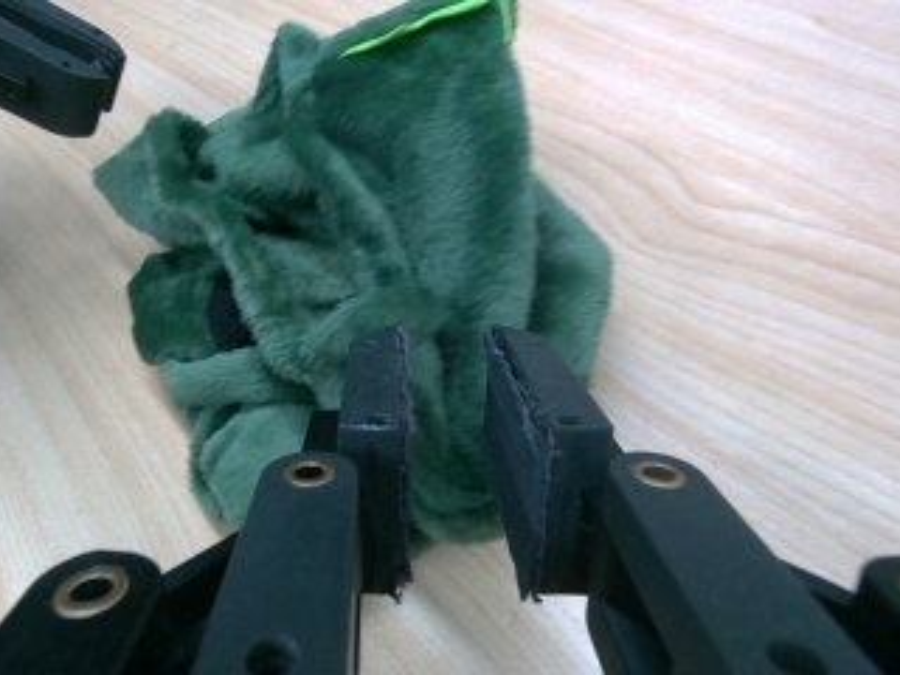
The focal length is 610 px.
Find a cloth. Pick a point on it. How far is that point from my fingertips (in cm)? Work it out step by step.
Where the fingertips would meet: pixel (441, 372), depth ≈ 11.2 cm
Cloth: pixel (389, 212), depth ≈ 14.8 cm
Forward = object depth - fingertip depth = 14.8 - 11.2 = 3.6 cm
Right of the fingertips ≈ -1.0 cm
Down from the fingertips ≈ -3.7 cm
Distance = sqrt(forward^2 + right^2 + down^2) = sqrt(3.6^2 + (-1.0)^2 + (-3.7)^2) = 5.3 cm
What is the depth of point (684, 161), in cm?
21.5
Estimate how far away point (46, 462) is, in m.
0.204
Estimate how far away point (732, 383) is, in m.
0.167
